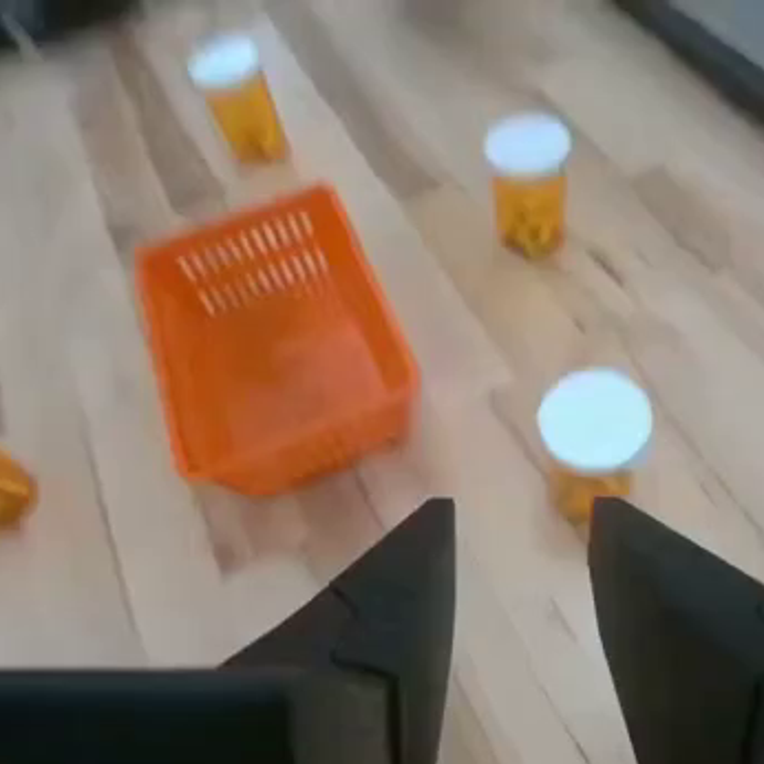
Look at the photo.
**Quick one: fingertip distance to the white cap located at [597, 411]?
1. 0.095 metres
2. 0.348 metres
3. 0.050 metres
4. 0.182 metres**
4

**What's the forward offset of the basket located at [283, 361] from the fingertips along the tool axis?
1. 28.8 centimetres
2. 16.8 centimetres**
1

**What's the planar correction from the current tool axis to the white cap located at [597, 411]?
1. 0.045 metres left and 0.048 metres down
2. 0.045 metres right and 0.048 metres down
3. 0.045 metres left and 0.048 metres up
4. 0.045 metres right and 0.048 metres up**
2

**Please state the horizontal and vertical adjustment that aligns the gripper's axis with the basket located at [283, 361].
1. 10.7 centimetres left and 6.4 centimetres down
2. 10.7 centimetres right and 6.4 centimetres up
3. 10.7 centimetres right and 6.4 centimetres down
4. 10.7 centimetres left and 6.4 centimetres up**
1

